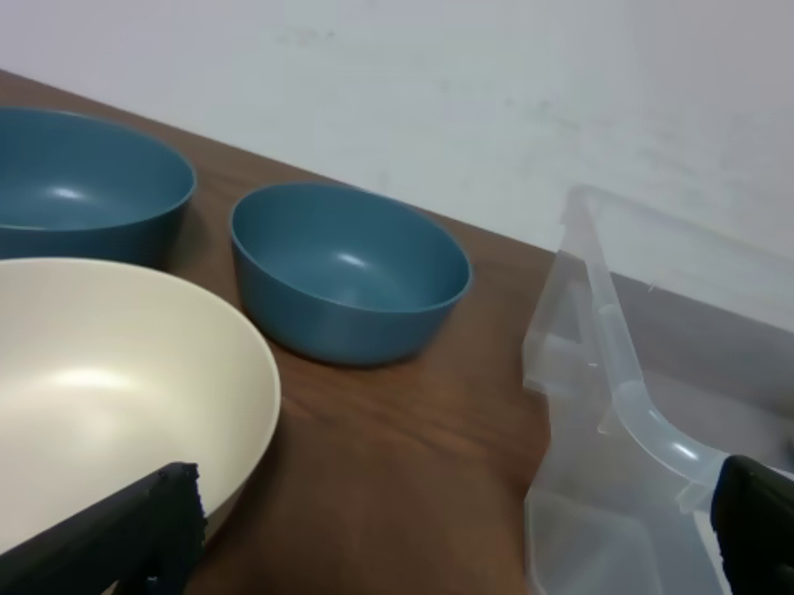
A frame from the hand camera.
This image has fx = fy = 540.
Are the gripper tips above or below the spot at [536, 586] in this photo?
The gripper tips appear above the spot at [536, 586] in the photo.
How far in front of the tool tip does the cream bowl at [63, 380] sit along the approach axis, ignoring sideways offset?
Still 15.2 cm.
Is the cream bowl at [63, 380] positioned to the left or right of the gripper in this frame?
Going by the photo, left.
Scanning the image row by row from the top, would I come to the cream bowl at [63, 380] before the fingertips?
Yes.
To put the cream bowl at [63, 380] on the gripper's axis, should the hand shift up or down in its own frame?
Move down.
